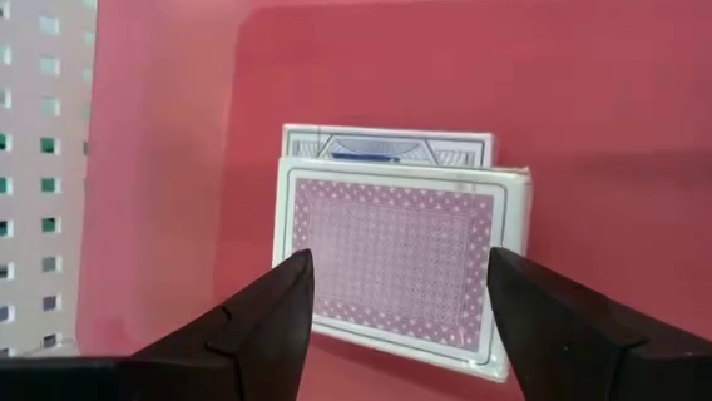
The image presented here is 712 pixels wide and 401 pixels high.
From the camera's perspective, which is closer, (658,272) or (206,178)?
(658,272)

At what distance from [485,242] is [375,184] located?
0.141 feet

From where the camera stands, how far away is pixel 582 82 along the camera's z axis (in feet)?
0.493

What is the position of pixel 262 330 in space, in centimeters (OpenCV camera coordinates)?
(-1.5, 2.1, 6.8)

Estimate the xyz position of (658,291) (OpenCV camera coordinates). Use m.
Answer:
(0.107, 0.032, 0.139)

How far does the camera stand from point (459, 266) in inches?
5.27

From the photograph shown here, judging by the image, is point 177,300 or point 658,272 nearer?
point 658,272

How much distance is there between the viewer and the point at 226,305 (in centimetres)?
7.5

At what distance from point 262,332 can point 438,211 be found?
8.3cm

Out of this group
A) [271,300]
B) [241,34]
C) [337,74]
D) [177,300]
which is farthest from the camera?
[177,300]

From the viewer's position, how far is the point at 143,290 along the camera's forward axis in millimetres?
258

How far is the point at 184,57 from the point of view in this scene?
0.240m

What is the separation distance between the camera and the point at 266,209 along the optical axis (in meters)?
0.216

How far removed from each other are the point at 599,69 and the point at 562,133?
26 mm

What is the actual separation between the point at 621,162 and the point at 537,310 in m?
0.097

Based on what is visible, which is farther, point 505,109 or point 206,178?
point 206,178

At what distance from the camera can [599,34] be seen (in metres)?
0.147

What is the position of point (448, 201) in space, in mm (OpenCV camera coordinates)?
(31, 0, 135)

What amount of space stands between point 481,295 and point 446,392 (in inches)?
2.74

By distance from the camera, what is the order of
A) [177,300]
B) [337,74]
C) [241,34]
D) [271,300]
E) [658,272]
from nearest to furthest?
[271,300], [658,272], [337,74], [241,34], [177,300]

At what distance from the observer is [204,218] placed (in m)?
0.235

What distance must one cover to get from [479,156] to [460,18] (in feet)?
0.208

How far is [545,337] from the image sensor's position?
0.076 m
